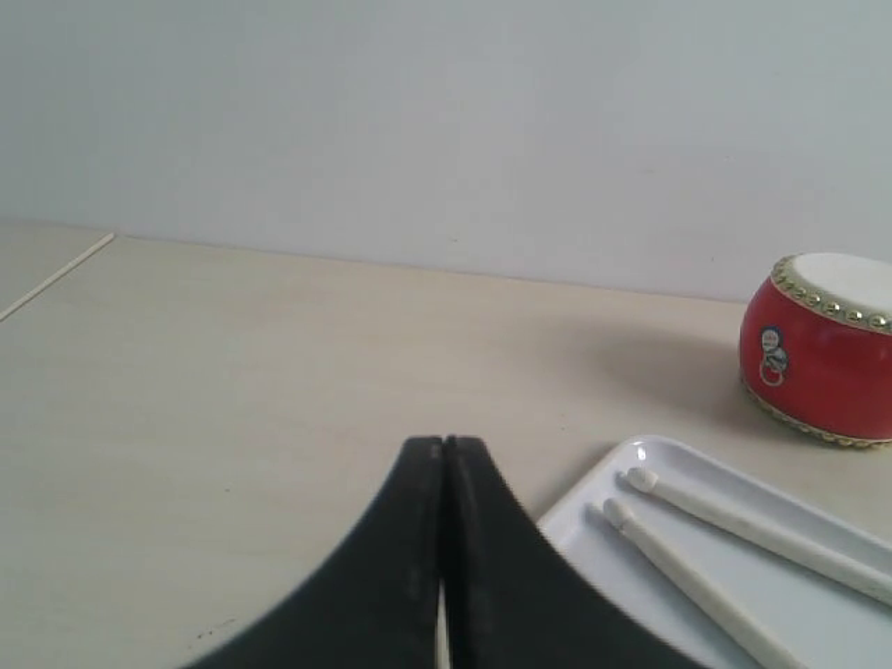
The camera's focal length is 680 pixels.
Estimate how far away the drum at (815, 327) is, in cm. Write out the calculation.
True span ≈ 13.4 cm
Endpoints: (815, 254), (815, 435)
Span in pixels = 435 − 254 = 181 px
Depth = focal length × true span / span in pixels = 680 × 13.4 / 181 = 50.3 cm
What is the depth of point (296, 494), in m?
0.404
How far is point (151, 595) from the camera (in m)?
0.337
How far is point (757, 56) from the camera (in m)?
0.585
